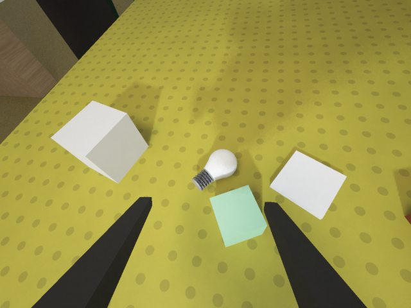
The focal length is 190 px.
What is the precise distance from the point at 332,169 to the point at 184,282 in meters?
0.18

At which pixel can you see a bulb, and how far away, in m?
(216, 168), 0.192 m

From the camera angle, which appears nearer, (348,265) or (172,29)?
(348,265)

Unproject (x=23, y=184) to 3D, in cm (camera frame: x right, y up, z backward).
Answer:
(-23.2, -3.9, -24.5)

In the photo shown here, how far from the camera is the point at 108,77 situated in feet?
1.16

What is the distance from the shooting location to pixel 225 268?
0.17 metres

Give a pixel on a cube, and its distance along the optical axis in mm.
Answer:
(238, 215), 154 mm

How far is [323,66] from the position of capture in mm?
292

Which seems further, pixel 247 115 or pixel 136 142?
pixel 247 115

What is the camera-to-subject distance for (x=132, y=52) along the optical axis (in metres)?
0.39

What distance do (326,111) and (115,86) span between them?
1.088ft

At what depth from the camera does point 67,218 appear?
21.2 centimetres

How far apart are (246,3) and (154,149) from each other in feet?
1.42

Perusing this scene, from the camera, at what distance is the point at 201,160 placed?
0.752 feet

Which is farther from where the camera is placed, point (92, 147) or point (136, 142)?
point (136, 142)

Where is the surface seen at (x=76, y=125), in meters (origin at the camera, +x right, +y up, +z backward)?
(-0.136, 0.031, -0.203)

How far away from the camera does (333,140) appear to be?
0.22 meters

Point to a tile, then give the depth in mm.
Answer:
(308, 184), 191 mm

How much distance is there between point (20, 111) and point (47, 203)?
1.84m

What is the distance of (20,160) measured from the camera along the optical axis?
26.9cm

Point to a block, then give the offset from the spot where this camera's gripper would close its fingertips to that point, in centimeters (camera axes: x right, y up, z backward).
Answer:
(103, 140), offset (-10.1, 4.4, -6.8)
